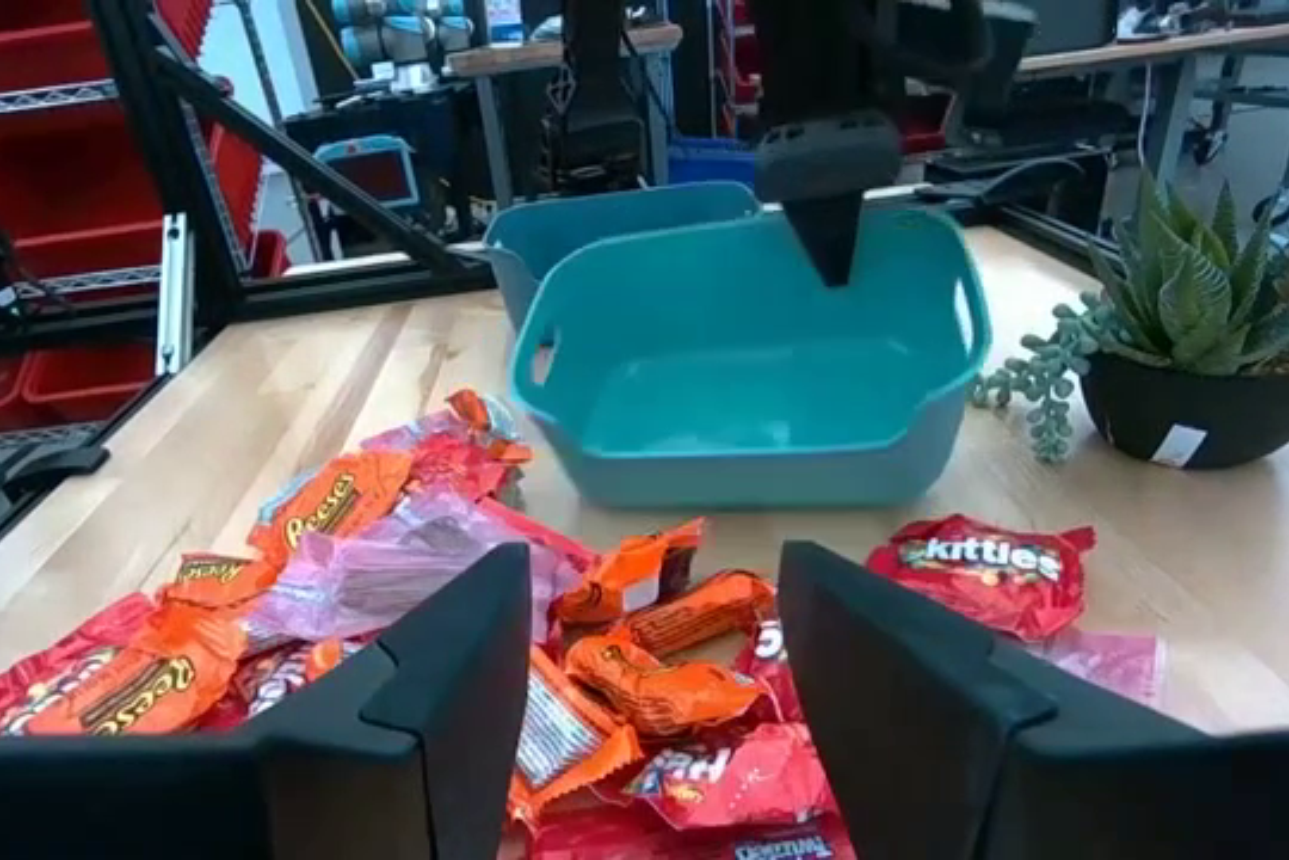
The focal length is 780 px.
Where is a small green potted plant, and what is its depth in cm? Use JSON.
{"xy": [1199, 347], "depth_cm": 31.2}
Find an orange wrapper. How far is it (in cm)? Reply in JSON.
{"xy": [686, 696], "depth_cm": 24.4}
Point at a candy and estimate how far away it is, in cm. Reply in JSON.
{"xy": [1003, 574], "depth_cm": 28.0}
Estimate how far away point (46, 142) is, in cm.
170.7
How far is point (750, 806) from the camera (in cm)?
21.7
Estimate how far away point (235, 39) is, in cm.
234.9
